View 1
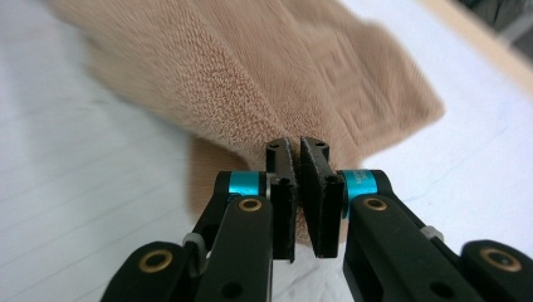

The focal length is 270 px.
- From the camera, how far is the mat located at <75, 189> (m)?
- approximately 0.176 m
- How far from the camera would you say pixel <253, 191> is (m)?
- approximately 0.084 m
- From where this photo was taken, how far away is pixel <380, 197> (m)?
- approximately 0.074 m
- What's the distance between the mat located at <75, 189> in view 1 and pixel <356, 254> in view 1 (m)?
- approximately 0.181 m
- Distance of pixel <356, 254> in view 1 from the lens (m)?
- approximately 0.070 m
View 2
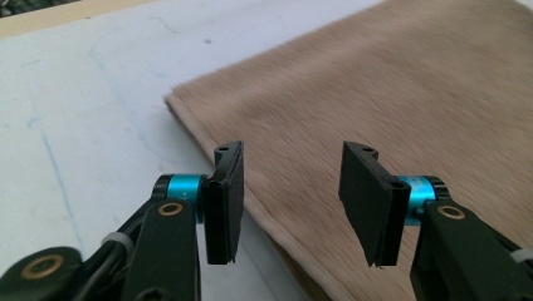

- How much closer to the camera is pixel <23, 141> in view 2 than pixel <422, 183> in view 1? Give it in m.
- 0.029 m
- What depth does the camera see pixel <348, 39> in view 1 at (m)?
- approximately 0.248 m
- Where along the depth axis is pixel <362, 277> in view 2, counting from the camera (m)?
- approximately 0.125 m
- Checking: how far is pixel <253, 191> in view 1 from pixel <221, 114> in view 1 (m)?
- approximately 0.072 m
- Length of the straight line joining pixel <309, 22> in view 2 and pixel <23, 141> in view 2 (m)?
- approximately 0.263 m
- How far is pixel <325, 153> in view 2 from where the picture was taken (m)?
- approximately 0.180 m
